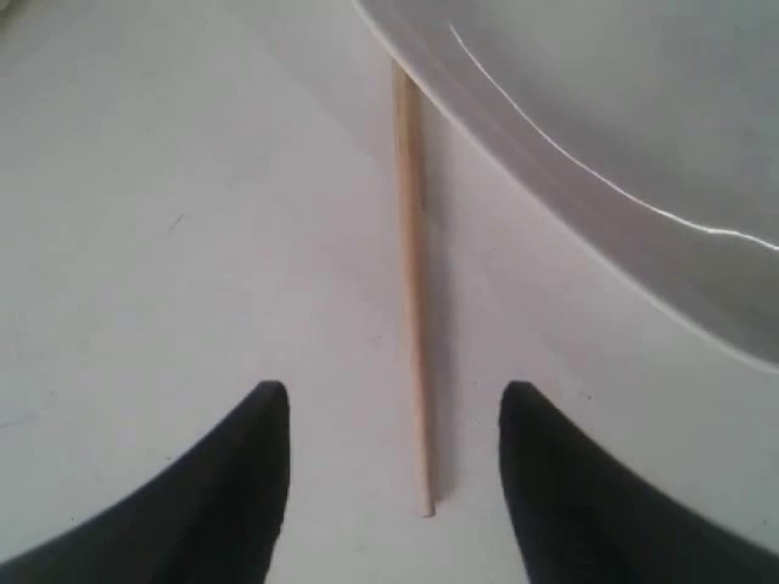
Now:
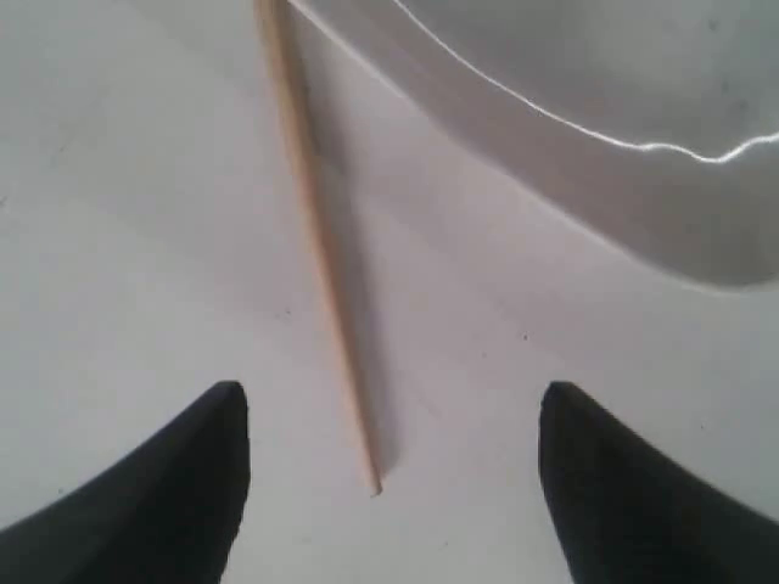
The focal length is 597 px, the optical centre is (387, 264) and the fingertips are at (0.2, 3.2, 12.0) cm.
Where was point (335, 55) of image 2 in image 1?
[448, 133]
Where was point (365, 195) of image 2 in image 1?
[460, 250]
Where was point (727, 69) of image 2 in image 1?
out of view
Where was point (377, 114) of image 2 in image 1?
[478, 183]
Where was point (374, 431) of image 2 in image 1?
[435, 458]
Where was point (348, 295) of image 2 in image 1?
[431, 330]
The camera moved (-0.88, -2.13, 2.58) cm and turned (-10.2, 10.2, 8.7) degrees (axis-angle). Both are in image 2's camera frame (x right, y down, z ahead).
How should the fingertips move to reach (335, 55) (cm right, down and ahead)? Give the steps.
Match in image 1: (448, 133)
Lens distortion: small
With the camera's turn undone = (448, 133) rotated by (10.2, -10.2, -8.7) degrees = (312, 16)
Parallax in y = 16 - 55 = -39 px
Pixels from centre = 16 - 264 = -248 px
Depth = (focal length · move down - pixels from centre · move ahead) / parallax = (597 · (-2.13) - (-248) · 2.58) / (-39) = (-1271.61 - (-639.84)) / (-39) = -631.77 / (-39) = 16.2 cm
Right of the camera = (x - centre x) · depth / focal length = (335 - 387) · 16.2 / 597 = -1.4 cm
Down from the camera = (y - centre y) · depth / focal length = (55 - 264) · 16.2 / 597 = -5.7 cm
From the fingertips = (right, down, depth) - fingertips = (-1.4, -5.7, 16.2) - (0.2, 3.2, 12.0) = (-1.6, -8.9, 4.2) cm
Would the fingertips close on that exact spot? no
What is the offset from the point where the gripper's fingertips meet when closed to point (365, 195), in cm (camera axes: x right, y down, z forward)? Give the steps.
Match in image 1: (460, 250)
Lens distortion: small
With the camera's turn undone = (460, 250) rotated by (10.2, -10.2, -8.7) degrees = (343, 140)
Parallax in y = 140 - 195 = -55 px
Pixels from centre = 140 - 264 = -124 px
Depth = (focal length · move down - pixels from centre · move ahead) / parallax = (597 · (-2.13) - (-124) · 2.58) / (-55) = (-1271.61 - (-319.92)) / (-55) = -951.69 / (-55) = 17.3 cm
Right of the camera = (x - centre x) · depth / focal length = (365 - 387) · 17.3 / 597 = -0.6 cm
Down from the camera = (y - centre y) · depth / focal length = (195 - 264) · 17.3 / 597 = -2.0 cm
From the fingertips = (right, down, depth) - fingertips = (-0.6, -2.0, 17.3) - (0.2, 3.2, 12.0) = (-0.8, -5.2, 5.3) cm
Would the fingertips close on that exact spot? no
